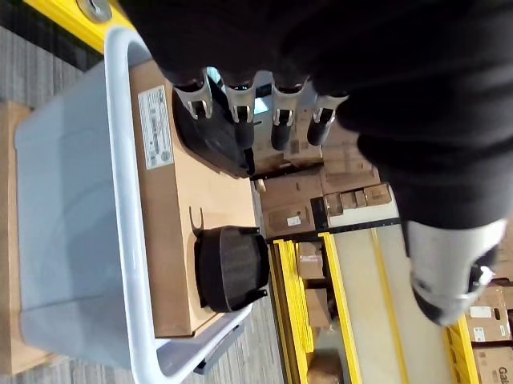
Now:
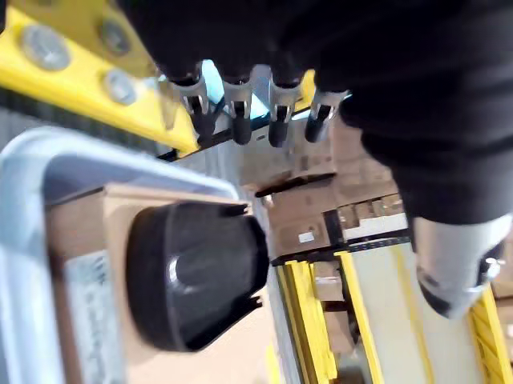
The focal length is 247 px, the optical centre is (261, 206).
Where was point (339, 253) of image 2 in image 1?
[322, 234]
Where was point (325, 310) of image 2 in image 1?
[306, 287]
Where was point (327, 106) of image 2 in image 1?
on the gripper
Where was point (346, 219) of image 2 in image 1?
[331, 206]
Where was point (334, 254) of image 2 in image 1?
[318, 235]
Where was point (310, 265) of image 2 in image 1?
[295, 244]
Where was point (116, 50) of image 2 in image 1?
hidden
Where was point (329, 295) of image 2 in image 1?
[311, 273]
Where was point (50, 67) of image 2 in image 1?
[99, 21]
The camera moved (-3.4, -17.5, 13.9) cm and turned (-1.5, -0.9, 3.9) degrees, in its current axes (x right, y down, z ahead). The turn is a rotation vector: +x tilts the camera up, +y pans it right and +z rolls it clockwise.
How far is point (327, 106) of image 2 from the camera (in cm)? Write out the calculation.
In image 1: it moves with the camera, so can't triangulate
Estimated depth ≈ 14.9 cm
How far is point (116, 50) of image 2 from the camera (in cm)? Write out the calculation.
In image 1: hidden, so can't triangulate
Estimated depth ≈ 55.8 cm
